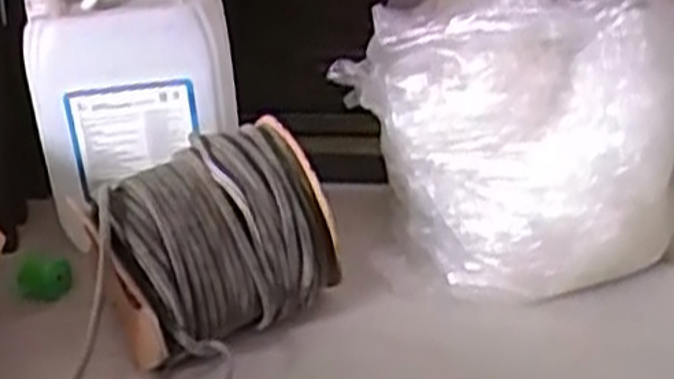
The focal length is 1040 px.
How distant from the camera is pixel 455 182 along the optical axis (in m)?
1.355

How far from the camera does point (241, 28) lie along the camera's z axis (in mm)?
2144

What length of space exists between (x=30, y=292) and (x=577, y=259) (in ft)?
2.619

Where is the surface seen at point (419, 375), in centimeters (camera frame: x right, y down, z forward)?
(9.8, 22.2, 125.5)

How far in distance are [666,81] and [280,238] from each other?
1.676 ft

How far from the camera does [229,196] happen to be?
1.300m

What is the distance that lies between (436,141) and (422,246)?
198mm

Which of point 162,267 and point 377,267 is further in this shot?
point 377,267

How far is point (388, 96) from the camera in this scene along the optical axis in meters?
1.356

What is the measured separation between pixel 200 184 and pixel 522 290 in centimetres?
44.2

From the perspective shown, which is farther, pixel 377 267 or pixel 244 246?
pixel 377 267

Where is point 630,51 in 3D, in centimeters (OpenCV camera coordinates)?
(34.4, -16.2, 123.6)

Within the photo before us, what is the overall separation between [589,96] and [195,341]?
1.898ft

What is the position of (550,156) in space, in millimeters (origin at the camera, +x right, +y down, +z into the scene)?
(262, -41, 1296)

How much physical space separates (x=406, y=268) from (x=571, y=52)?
0.398 meters

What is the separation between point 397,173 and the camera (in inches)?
57.08

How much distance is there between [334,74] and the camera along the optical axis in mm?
1511

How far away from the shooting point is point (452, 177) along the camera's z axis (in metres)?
1.354

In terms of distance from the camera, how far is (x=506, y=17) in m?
1.275

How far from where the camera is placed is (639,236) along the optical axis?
53.89 inches

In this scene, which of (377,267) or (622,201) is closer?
(622,201)
